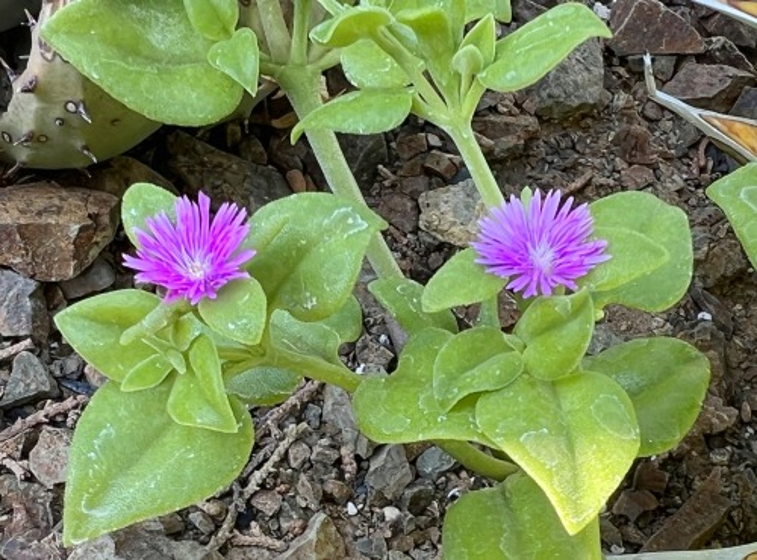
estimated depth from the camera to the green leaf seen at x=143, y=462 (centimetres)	19
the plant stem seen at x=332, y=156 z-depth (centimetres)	22
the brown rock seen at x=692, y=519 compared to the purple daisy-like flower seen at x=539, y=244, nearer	purple daisy-like flower
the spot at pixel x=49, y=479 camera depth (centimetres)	24
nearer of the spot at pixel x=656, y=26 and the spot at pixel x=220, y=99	spot at pixel x=220, y=99
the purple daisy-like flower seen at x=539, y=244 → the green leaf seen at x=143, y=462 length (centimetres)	5
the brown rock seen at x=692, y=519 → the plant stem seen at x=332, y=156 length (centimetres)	7
